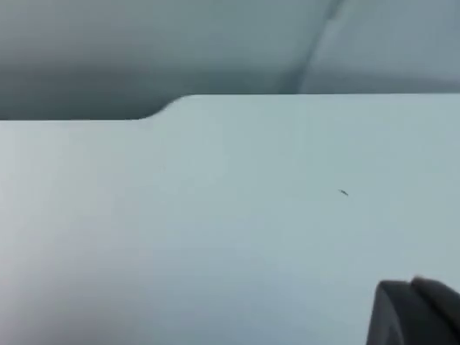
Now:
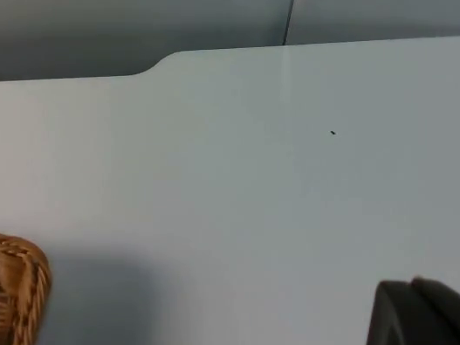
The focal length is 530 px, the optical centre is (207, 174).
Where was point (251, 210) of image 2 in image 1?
[266, 276]
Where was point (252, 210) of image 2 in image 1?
[267, 276]
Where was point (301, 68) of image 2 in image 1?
[316, 120]
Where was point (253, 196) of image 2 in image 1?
[267, 261]
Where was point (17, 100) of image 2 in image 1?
[16, 145]
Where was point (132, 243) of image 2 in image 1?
[140, 311]
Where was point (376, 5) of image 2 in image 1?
[397, 59]
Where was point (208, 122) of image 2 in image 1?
[220, 176]
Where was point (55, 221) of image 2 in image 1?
[58, 284]
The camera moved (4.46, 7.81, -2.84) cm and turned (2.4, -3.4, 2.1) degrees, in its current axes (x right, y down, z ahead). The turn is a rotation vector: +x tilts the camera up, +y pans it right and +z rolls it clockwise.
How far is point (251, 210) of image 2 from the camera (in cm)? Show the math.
Same point in image 1: (266, 276)
Lens distortion: small
Corrected for the turn = (266, 276) rotated by (-2.4, 3.4, -2.1) degrees = (303, 297)
Disparity in y = 297 - 210 = 87 px
Pixels from centre = 297 - 174 = 123 px
Depth = (focal length * move down - pixels from centre * move ahead) / disparity = (530 * 7.81 - 123 * (-2.84)) / 87 = (4139.3 - (-349.32)) / 87 = 4488.62 / 87 = 51.6 cm
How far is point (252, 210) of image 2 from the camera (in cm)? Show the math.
Same point in image 1: (267, 276)
Lens distortion: small
Corrected for the turn = (267, 276) rotated by (-2.4, 3.4, -2.1) degrees = (304, 297)
Disparity in y = 297 - 210 = 87 px
Pixels from centre = 297 - 174 = 123 px
Depth = (focal length * move down - pixels from centre * move ahead) / disparity = (530 * 7.81 - 123 * (-2.84)) / 87 = (4139.3 - (-349.32)) / 87 = 4488.62 / 87 = 51.6 cm
